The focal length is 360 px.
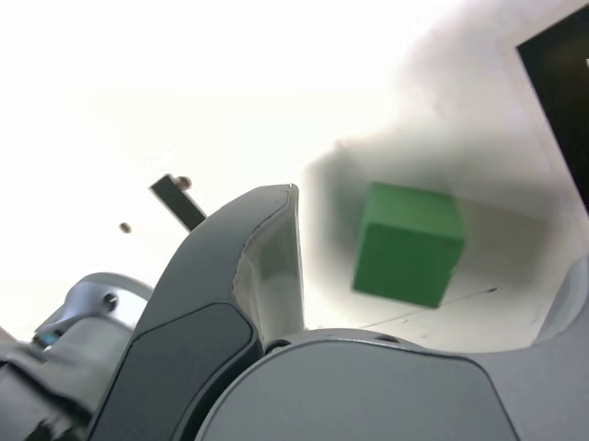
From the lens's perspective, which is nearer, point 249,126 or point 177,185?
point 249,126

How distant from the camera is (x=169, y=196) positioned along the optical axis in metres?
0.215

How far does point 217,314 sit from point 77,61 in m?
0.179

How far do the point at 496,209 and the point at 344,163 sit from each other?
7.6cm

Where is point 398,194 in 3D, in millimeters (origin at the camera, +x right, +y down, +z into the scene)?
(51, -13, 171)

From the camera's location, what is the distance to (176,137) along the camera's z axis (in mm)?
193

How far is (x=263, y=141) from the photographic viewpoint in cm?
18.2

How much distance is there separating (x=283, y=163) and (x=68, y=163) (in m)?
0.140

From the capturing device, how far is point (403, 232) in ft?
0.476

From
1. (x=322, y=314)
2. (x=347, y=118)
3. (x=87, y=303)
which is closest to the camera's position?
(x=347, y=118)

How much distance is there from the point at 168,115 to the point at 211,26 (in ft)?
0.167

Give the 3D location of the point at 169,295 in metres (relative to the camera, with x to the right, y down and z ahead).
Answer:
(-0.026, 0.016, 0.078)

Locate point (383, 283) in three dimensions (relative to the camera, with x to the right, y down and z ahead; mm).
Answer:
(41, 28, 160)

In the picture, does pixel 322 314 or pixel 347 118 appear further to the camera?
pixel 322 314

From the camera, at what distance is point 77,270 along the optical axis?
276mm

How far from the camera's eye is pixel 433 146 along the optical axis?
0.533 feet

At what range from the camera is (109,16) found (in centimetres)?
16.8

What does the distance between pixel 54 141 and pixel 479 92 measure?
231mm

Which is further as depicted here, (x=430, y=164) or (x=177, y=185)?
(x=177, y=185)

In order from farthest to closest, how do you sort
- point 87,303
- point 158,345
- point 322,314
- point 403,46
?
point 87,303
point 322,314
point 403,46
point 158,345

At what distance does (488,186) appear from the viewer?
0.166m

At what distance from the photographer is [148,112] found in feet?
0.621

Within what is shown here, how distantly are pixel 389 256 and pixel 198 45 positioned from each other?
0.129m
